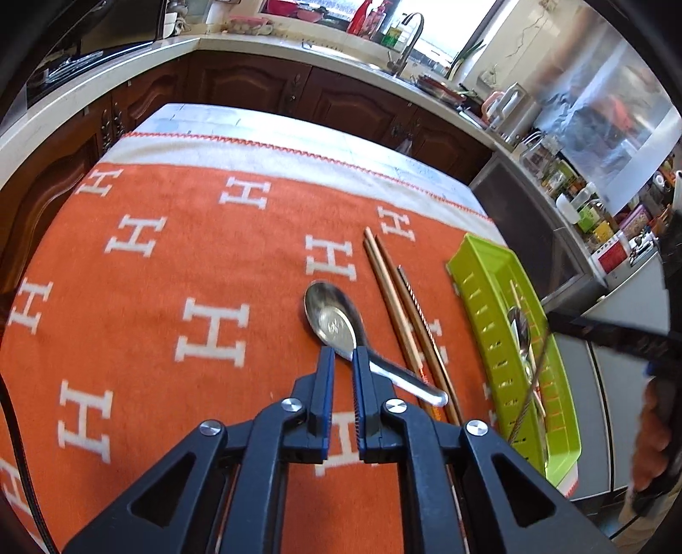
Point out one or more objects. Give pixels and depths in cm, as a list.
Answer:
- wooden chopsticks (392,298): 22.5 cm
- shiny steel soup spoon (336,323): 19.1 cm

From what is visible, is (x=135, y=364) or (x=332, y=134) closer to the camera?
(x=135, y=364)

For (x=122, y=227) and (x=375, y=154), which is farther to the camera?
(x=375, y=154)

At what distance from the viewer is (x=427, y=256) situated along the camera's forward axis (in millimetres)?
291

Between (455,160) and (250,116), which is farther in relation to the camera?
(455,160)

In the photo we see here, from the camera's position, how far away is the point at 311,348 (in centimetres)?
17.8

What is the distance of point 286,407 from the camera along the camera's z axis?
0.259 ft

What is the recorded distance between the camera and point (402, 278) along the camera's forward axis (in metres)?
0.248

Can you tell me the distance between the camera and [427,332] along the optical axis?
0.221m

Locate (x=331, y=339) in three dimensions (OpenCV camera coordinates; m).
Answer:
(-0.005, 0.034, 0.182)

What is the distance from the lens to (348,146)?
389 mm

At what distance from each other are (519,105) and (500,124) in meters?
0.139

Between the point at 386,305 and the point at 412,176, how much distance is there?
303 mm

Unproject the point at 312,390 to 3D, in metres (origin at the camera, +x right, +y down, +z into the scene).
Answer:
(-0.009, 0.036, 0.091)

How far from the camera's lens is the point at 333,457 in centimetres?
14.2

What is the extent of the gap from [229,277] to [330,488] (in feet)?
0.527

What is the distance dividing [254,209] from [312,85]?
25.23 inches

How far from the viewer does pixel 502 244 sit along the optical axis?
428mm
